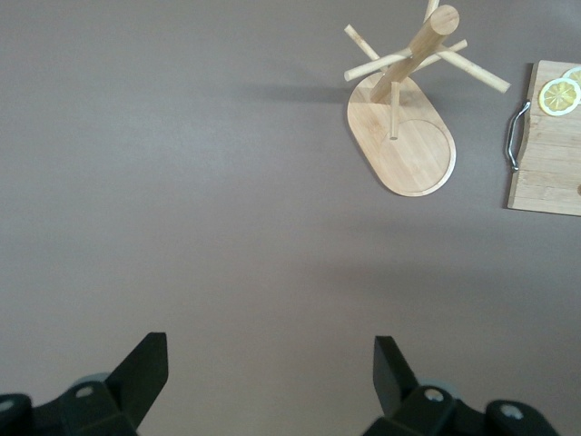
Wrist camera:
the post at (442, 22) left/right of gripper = right
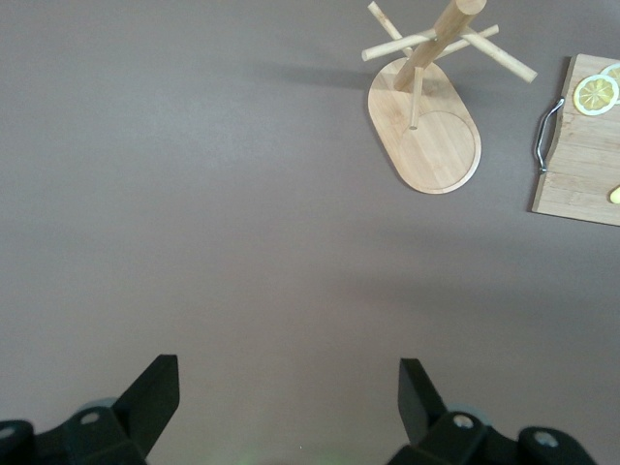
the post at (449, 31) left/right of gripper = right
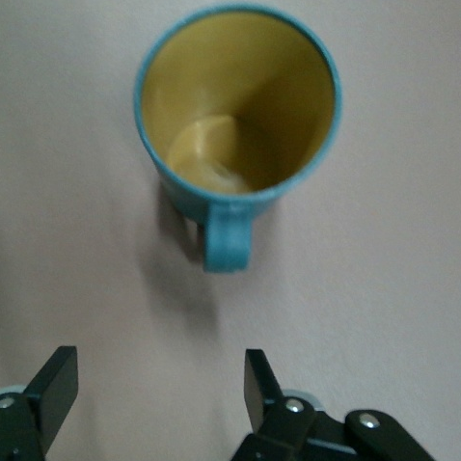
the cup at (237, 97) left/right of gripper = right
